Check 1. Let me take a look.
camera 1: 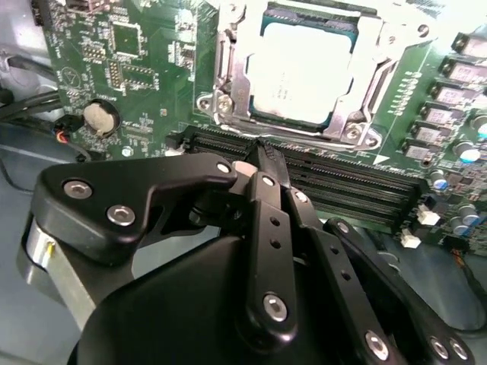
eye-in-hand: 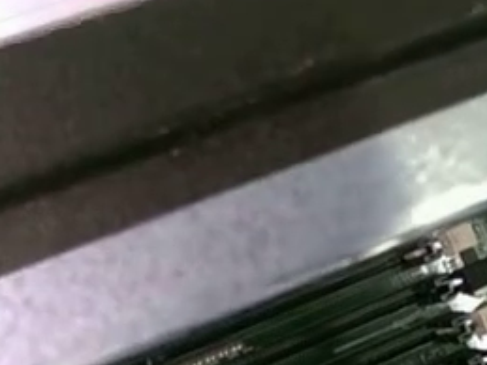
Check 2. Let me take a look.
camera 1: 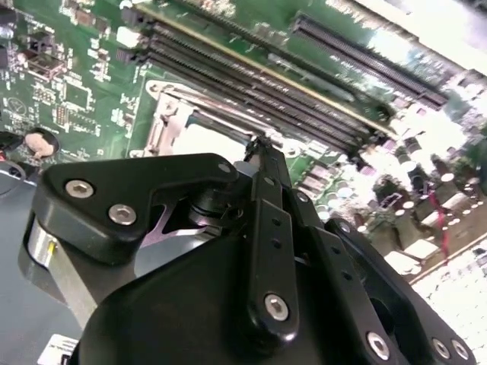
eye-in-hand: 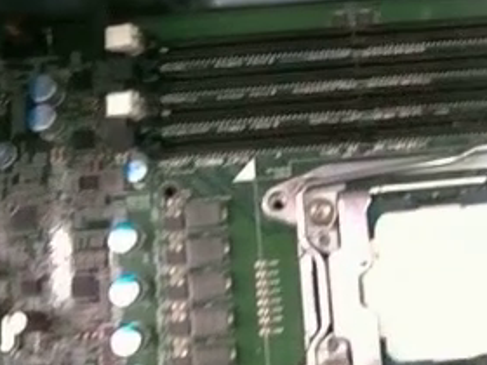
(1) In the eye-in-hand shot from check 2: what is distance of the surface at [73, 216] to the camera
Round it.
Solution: Estimated at 9 inches.
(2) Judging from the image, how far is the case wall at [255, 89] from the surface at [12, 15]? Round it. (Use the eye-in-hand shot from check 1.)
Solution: Somewhere around 8 inches.
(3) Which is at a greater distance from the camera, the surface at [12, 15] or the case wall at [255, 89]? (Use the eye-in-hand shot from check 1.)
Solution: Looks like the surface at [12, 15].
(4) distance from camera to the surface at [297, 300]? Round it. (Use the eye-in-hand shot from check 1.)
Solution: The depth is 8 inches.
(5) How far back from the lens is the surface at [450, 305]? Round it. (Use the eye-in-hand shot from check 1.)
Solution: Looks like 7 inches.
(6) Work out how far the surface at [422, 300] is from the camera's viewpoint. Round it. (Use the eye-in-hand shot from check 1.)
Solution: Approximately 8 inches.
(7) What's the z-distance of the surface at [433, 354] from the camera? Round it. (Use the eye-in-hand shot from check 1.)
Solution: The depth is 7 inches.
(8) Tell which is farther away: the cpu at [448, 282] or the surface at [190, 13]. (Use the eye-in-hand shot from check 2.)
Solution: The more distant is the surface at [190, 13].
